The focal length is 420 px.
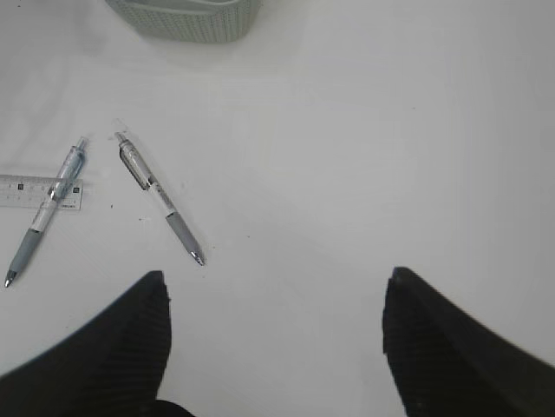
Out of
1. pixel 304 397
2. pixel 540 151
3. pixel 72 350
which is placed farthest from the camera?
pixel 540 151

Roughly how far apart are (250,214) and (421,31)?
0.25m

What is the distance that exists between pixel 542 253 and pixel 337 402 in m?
0.24

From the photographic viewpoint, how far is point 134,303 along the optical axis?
97 millimetres

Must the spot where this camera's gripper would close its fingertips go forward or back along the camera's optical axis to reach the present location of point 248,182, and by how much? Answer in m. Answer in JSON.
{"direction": "forward", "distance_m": 0.288}

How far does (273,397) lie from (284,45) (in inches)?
13.15

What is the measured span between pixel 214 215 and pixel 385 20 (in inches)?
10.28

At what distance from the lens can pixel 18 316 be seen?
0.39 meters

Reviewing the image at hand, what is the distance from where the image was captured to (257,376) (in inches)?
15.19

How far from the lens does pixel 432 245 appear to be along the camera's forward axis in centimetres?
40.6

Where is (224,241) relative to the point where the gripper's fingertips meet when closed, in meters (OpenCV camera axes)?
(-0.051, 0.022, 0.280)

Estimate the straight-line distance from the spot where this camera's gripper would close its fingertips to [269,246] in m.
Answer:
0.28

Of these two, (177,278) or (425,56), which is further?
(425,56)

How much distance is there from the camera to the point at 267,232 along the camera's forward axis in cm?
40.3

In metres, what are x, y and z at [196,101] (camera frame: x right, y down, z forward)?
(-0.081, -0.089, 0.419)

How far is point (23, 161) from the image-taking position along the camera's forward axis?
406 millimetres

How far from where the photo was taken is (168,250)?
39.8 cm

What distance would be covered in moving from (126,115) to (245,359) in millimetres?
256

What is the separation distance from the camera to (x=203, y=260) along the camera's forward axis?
0.40 metres

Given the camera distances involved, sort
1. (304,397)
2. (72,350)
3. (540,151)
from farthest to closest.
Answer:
(540,151), (304,397), (72,350)

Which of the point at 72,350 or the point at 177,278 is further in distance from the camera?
the point at 177,278

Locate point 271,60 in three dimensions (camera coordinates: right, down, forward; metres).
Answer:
(-0.007, -0.132, 0.427)

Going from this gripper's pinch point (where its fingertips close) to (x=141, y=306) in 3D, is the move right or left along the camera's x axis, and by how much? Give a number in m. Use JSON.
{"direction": "left", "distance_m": 0.030}

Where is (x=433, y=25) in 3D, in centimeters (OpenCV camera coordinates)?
(15.6, -16.8, 43.5)

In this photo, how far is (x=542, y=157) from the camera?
0.42 metres

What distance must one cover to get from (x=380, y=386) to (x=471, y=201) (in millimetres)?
193

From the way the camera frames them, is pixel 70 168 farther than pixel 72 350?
Yes
